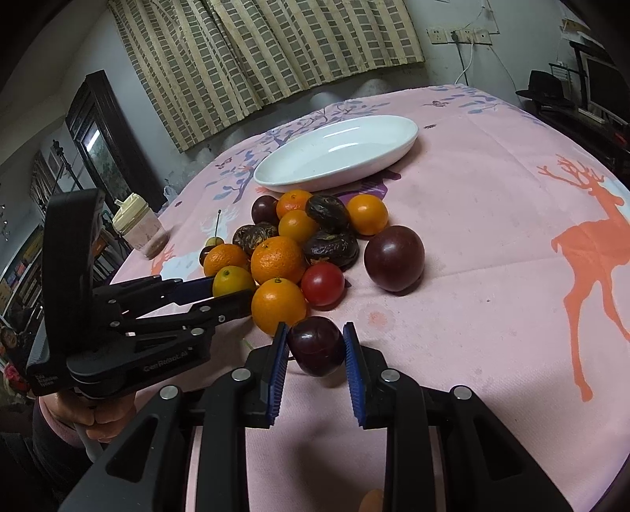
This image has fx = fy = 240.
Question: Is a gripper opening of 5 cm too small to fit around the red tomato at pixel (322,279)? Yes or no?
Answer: No.

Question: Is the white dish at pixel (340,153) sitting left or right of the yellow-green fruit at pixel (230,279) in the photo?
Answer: right

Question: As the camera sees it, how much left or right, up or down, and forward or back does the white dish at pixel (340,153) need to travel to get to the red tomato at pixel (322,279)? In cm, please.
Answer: left: 3.4, down: 19.2, back: 20.2

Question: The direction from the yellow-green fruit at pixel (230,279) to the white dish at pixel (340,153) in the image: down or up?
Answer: up

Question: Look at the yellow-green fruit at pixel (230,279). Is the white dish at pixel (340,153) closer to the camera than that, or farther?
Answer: farther

